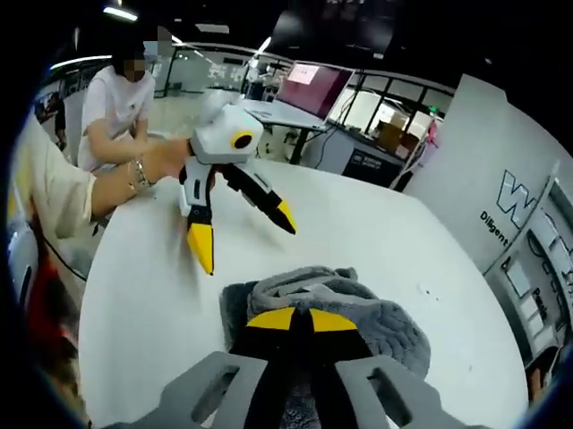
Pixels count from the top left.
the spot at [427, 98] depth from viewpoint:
2.269 meters.
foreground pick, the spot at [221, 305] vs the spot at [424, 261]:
The spot at [221, 305].
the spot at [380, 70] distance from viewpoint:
2.998 meters.
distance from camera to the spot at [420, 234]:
0.539 meters.
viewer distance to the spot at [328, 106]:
0.546 meters.
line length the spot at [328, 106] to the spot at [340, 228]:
0.433 meters.
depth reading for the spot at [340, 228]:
0.390 meters.
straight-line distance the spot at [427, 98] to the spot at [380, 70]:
1.548 meters.
